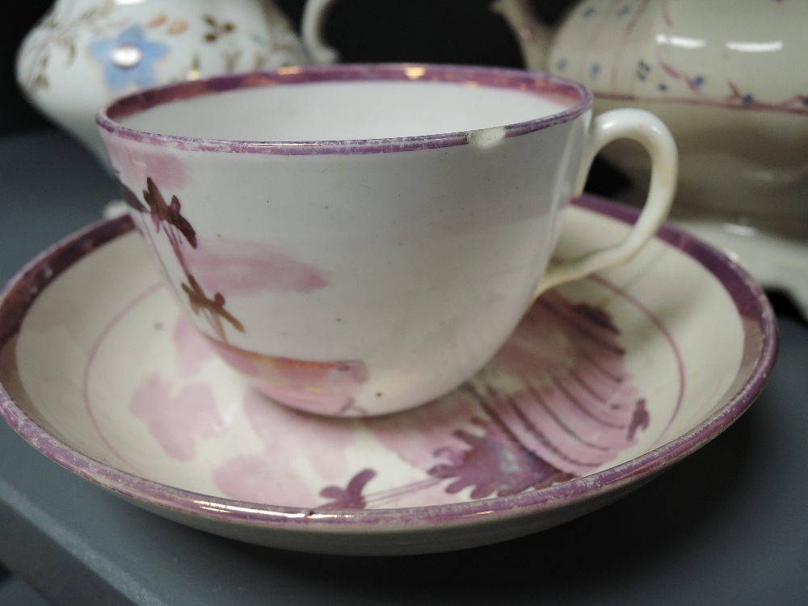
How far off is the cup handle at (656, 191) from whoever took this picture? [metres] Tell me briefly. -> The cup handle at (656, 191) appears at a camera distance of 0.17 m.
